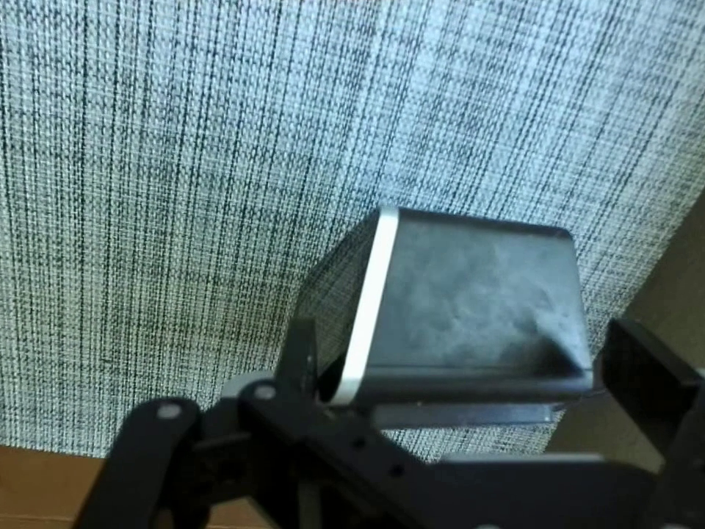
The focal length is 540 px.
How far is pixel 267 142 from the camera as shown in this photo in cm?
22.6

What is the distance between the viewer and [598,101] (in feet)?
0.73

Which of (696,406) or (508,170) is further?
(508,170)

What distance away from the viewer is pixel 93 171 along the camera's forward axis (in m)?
0.23

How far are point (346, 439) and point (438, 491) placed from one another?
0.02 m

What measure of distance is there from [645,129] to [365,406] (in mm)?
178

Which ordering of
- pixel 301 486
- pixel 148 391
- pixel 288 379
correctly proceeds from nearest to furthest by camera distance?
pixel 301 486, pixel 288 379, pixel 148 391

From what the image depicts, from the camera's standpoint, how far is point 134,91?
0.21 meters

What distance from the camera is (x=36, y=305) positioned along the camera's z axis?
0.26 meters

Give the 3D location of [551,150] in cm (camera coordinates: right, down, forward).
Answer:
(8.7, -5.0, 23.4)

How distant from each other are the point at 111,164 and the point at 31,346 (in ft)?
0.37

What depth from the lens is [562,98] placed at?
223mm

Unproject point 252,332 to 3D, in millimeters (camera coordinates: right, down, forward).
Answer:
(-50, 35, 275)

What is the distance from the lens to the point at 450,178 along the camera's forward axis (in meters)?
0.24

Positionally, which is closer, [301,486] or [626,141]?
[301,486]

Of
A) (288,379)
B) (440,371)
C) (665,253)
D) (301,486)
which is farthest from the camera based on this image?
(665,253)

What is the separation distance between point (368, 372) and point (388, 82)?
127 mm

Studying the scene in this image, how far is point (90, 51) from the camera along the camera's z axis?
206 mm

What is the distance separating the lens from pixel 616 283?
269mm

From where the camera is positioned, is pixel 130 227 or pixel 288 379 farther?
pixel 130 227

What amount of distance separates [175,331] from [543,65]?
0.21 m

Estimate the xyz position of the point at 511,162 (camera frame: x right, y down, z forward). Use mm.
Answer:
(70, -45, 235)
